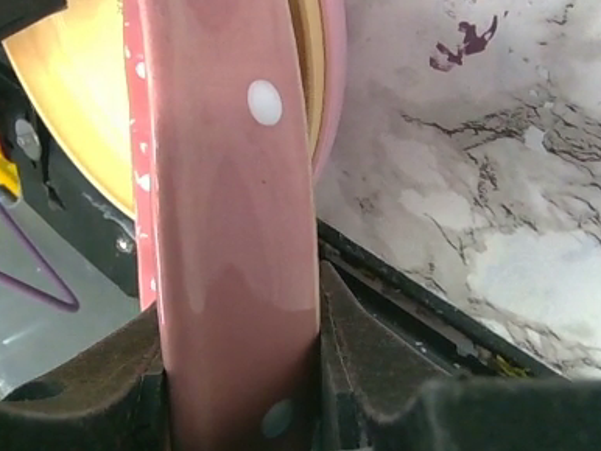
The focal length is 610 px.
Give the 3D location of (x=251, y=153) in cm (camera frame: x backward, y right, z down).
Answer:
(-9.3, -0.7, -1.1)

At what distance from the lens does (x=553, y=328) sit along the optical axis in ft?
0.652

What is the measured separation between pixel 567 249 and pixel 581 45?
6.1 centimetres

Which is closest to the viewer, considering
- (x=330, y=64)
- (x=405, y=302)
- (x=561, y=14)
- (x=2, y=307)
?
(x=561, y=14)

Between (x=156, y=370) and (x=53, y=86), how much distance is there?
10.02 inches

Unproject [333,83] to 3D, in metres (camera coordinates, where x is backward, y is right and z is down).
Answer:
(-0.180, 0.010, -0.043)

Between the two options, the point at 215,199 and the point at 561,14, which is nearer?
the point at 215,199

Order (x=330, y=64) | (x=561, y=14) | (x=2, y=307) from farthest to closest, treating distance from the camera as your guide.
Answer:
(x=2, y=307), (x=330, y=64), (x=561, y=14)

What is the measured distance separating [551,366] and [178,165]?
16.5 centimetres

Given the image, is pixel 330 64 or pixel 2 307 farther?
pixel 2 307

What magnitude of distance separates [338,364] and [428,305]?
15.6cm

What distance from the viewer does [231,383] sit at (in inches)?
3.63

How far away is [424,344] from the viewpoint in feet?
0.805

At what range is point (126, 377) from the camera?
0.080 meters

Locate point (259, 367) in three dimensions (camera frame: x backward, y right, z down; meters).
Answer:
(-0.095, -0.006, 0.022)

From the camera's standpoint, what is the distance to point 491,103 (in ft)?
0.586

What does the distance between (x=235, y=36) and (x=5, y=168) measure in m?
0.439

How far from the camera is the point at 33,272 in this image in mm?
525

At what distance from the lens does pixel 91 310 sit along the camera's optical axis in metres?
0.464

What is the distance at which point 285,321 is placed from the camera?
9.7cm

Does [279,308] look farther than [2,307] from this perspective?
No

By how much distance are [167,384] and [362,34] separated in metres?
0.146

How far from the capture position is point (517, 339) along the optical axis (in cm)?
21.0
